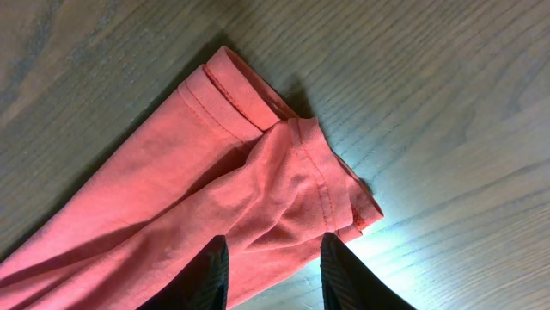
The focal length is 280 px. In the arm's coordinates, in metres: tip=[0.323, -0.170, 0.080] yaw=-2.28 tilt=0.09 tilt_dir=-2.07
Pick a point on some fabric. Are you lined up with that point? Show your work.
Fabric: at (228, 169)
Going straight down, the gripper lands at: (261, 160)
Offset right in the picture ≈ -0.022 m
Offset up in the picture ≈ -0.011 m
Picture right, in the arm's axes = (cos(yaw), sin(yaw)) = (cos(-2.28), sin(-2.28)) = (-0.651, -0.759)
Picture up, in the arm's axes = (-sin(yaw), cos(yaw)) = (0.759, -0.651)
Move = offset right * picture right + offset up * picture up = -0.022 * (-0.651, -0.759) + (-0.011) * (0.759, -0.651) = (0.006, 0.024) m
Goal = tip + move = (0.323, -0.170) + (0.006, 0.024) = (0.329, -0.146) m
Length of the move = sqrt(0.006^2 + 0.024^2) = 0.025 m
Lined up (within 0.02 m)? 0.025 >= 0.02, so no
